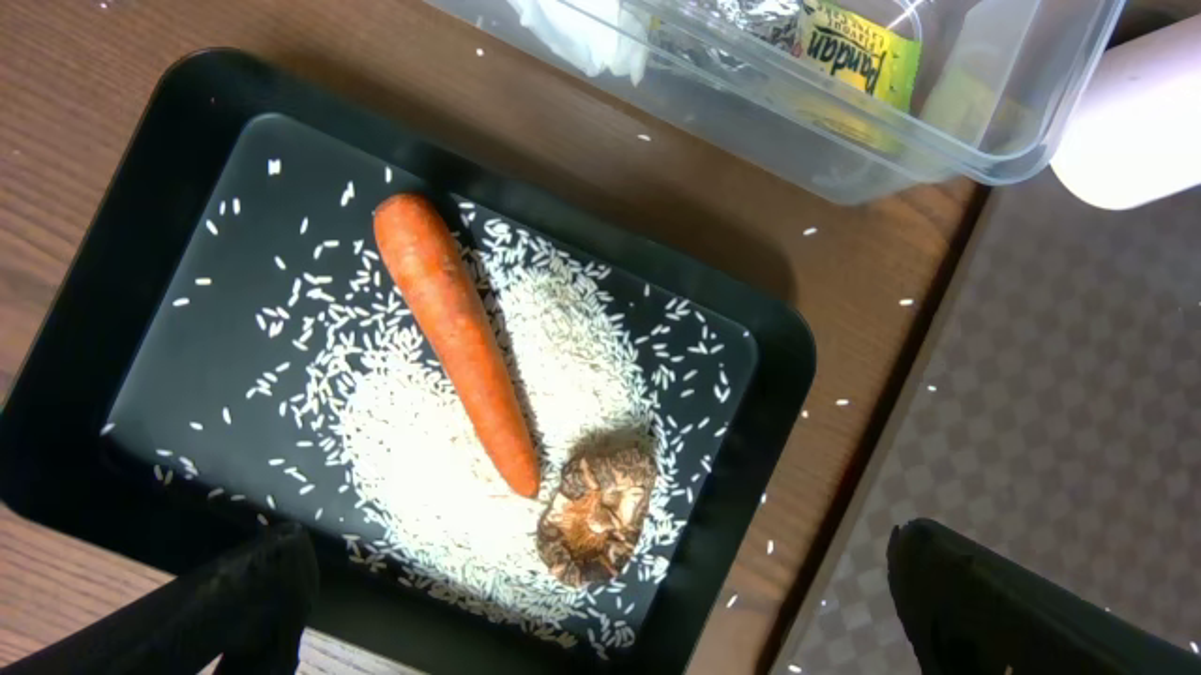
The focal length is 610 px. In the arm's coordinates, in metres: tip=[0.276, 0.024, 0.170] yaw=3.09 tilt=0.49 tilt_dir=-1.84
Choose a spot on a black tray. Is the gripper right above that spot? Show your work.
Black tray: pixel (77, 484)
Spot straight below the gripper: (556, 422)
Offset right in the picture ≈ -0.192 m
Offset up in the picture ≈ -0.024 m
Picture right, in the arm's axes = (cos(yaw), sin(yaw)) = (cos(3.09), sin(3.09)) = (-0.999, 0.052)
Picture up, in the arm's axes = (-sin(yaw), cos(yaw)) = (-0.052, -0.999)
Move = offset right × picture right + offset up × picture up = -0.192 × (-0.999, 0.052) + (-0.024) × (-0.052, -0.999) = (0.193, 0.014) m
Goal = tip + move = (0.276, 0.024) + (0.193, 0.014) = (0.469, 0.038) m
Length of the move = √(0.193² + 0.014²) = 0.194 m
Lined up (within 0.02 m)? 0.194 ≥ 0.02, so no
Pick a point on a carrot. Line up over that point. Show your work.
Carrot: pixel (419, 252)
Spot straight below the gripper: (556, 422)
Offset right in the picture ≈ -0.056 m
Offset up in the picture ≈ 0.069 m
Picture right, in the arm's axes = (cos(yaw), sin(yaw)) = (cos(3.09), sin(3.09)) = (-0.999, 0.052)
Picture up, in the arm's axes = (-sin(yaw), cos(yaw)) = (-0.052, -0.999)
Move = offset right × picture right + offset up × picture up = -0.056 × (-0.999, 0.052) + 0.069 × (-0.052, -0.999) = (0.052, -0.072) m
Goal = tip + move = (0.276, 0.024) + (0.052, -0.072) = (0.328, -0.048) m
Length of the move = √(0.052² + (-0.072)²) = 0.089 m
Already lined up (within 0.02 m)? 0.089 ≥ 0.02, so no
